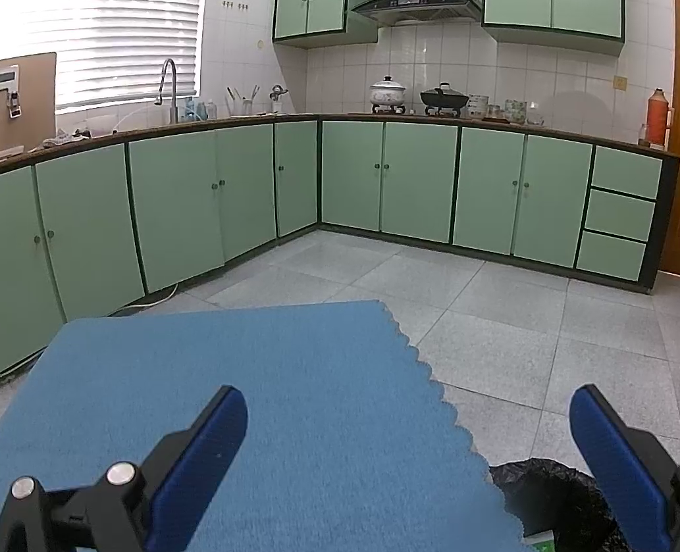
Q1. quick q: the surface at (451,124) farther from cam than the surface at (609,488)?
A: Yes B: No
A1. A: Yes

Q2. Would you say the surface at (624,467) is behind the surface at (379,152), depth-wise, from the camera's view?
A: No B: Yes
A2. A: No

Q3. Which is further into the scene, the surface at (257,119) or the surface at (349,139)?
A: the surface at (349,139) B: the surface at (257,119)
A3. A: the surface at (349,139)

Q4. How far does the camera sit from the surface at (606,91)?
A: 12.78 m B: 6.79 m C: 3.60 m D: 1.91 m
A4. D: 1.91 m

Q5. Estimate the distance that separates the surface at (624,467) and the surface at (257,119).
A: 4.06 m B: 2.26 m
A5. B: 2.26 m

